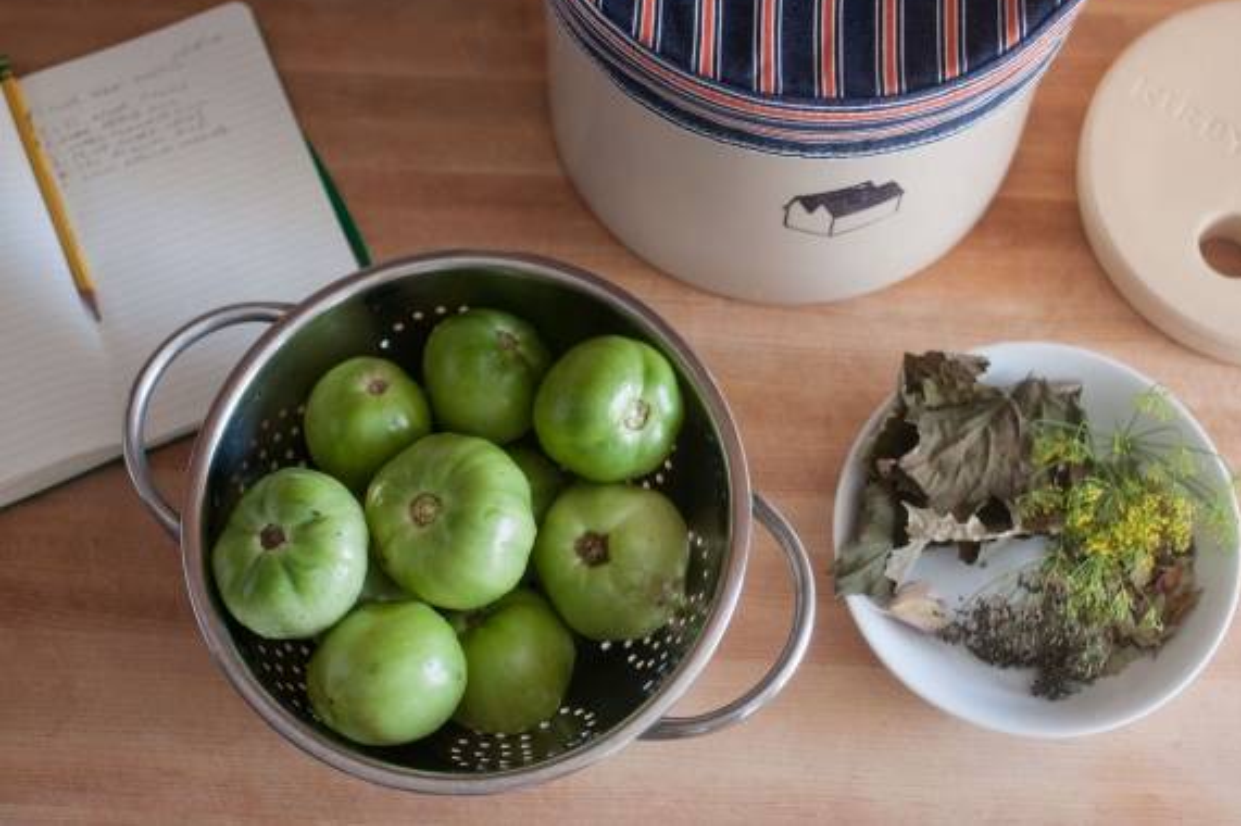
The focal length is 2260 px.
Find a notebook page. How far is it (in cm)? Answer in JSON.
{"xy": [185, 194], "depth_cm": 121.8}
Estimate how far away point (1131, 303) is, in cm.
121.6
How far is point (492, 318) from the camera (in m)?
1.06
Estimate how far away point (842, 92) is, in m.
1.02
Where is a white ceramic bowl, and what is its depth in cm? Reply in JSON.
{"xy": [961, 579], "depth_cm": 115.6}
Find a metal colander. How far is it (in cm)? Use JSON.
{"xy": [400, 331], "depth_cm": 109.4}
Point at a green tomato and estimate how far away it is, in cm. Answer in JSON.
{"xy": [453, 520], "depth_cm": 99.1}
